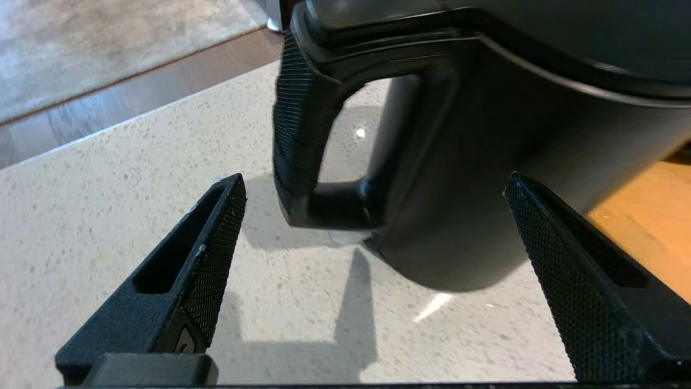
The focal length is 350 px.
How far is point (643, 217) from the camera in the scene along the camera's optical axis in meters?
0.28

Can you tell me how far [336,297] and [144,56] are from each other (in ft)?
5.54

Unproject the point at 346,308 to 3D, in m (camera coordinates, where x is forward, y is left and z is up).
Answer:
(0.234, -0.001, -0.075)

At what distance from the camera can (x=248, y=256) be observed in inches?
9.71

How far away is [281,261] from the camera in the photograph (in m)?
0.25

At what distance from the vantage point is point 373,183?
0.18 metres

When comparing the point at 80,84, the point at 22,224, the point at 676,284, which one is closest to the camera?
the point at 676,284

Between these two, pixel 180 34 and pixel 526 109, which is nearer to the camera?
pixel 526 109

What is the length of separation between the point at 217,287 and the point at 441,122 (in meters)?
0.09

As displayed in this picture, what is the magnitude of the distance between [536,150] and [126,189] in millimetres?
275

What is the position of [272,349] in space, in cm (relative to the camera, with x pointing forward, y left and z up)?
(21.9, 4.5, -9.6)

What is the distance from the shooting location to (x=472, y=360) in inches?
8.73

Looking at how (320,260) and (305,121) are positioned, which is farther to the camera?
(320,260)

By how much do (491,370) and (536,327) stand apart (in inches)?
1.75

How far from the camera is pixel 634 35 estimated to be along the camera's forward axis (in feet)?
0.30

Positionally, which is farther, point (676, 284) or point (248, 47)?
point (248, 47)

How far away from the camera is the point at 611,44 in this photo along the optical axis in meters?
0.09

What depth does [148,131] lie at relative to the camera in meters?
0.29

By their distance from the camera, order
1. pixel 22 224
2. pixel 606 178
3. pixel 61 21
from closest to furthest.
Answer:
1. pixel 606 178
2. pixel 22 224
3. pixel 61 21

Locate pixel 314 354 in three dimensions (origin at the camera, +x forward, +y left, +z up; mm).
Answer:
(219, 19, -99)

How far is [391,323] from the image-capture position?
0.755ft

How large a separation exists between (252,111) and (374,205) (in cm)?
17.4

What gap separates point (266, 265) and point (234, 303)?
1.28 inches
